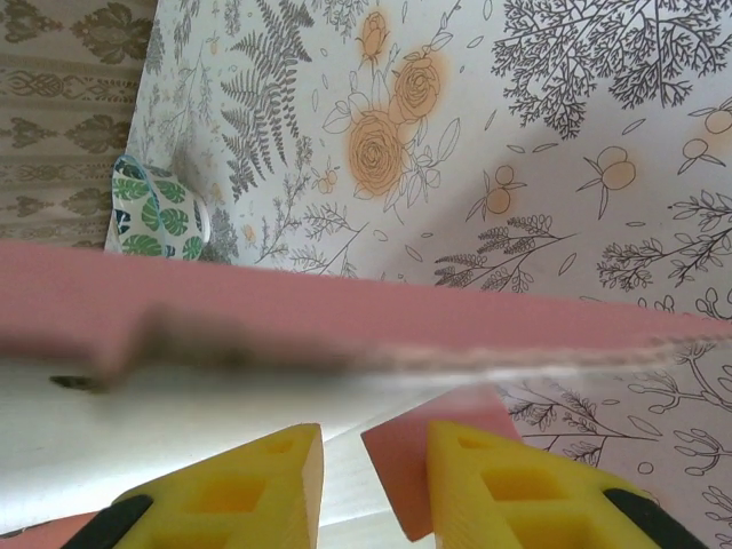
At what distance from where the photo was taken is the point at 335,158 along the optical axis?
0.853 ft

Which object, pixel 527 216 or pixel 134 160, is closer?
pixel 527 216

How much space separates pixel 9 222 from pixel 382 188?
597 millimetres

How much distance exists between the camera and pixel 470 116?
191mm

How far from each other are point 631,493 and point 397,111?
193 millimetres

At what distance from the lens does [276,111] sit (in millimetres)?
294

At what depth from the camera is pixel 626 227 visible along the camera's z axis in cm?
15.5

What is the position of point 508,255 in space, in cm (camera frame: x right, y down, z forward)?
(5.9, -0.8, 19.1)

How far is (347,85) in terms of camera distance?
0.24m

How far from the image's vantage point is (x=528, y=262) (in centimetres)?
18.5

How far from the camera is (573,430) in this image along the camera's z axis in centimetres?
18.5

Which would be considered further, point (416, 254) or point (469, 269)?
point (416, 254)

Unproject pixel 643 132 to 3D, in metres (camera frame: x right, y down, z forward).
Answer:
(0.090, -0.047, 0.146)

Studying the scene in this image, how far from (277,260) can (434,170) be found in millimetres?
158

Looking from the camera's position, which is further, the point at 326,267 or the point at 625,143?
the point at 326,267

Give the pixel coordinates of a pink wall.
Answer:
(344, 310)

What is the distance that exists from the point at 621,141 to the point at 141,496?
0.547 ft

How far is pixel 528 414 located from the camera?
0.653ft
